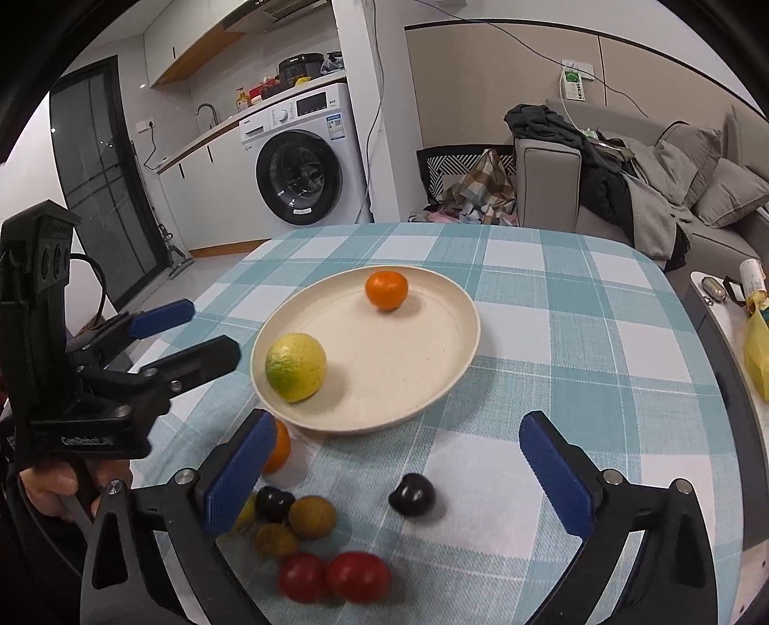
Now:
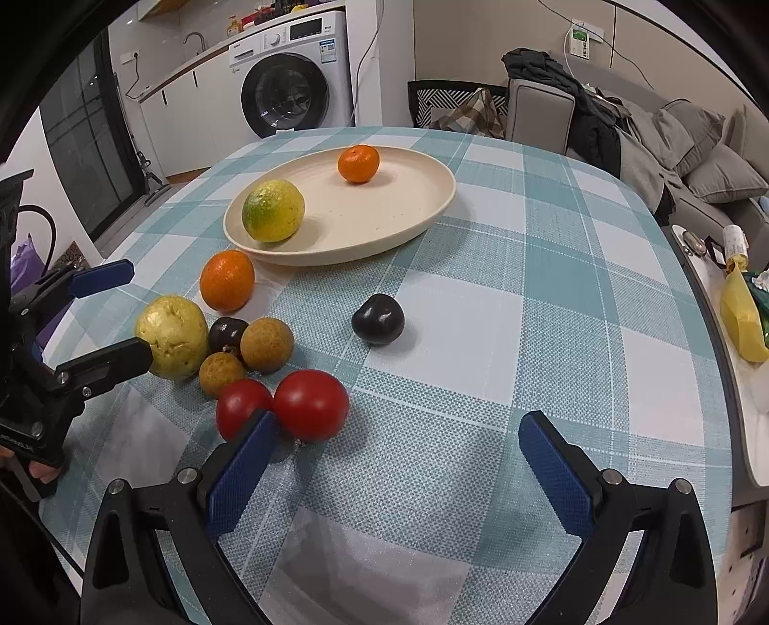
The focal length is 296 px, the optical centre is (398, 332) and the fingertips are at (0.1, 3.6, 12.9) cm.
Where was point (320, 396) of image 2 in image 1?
[366, 573]
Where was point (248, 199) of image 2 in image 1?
[269, 360]
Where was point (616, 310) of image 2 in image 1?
[639, 436]
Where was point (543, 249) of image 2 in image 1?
[568, 381]
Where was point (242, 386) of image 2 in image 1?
[298, 560]
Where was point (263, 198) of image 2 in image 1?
[283, 365]
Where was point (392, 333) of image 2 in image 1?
[426, 509]
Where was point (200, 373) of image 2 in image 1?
[256, 540]
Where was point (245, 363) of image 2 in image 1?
[295, 533]
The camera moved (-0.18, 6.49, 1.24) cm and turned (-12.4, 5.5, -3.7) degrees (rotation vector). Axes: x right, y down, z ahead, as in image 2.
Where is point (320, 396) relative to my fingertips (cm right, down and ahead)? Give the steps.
Match in image 1: (366, 573)
Lens distortion: too large to triangulate
Depth by eye ≈ 11.1 cm
Right of the camera ≈ -3.1 cm
Down from the camera ≈ 2.5 cm
From the fingertips = (right, down, depth) - fingertips = (-3.1, 2.5, 11.1) - (0.1, 3.6, 12.9) = (-3.2, -1.1, -1.8) cm
If I closed now, would that point be between the fingertips? maybe
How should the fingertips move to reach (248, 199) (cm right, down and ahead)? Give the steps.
Match in image 1: (269, 360)
Lens distortion: too large to triangulate
Depth by eye ≈ 17.7 cm
Right of the camera ≈ -10.8 cm
Down from the camera ≈ -9.6 cm
From the fingertips = (right, down, depth) - fingertips = (-10.8, -9.6, 17.7) - (0.1, 3.6, 12.9) = (-10.9, -13.2, 4.8) cm
If I closed now, would that point be between the fingertips? no
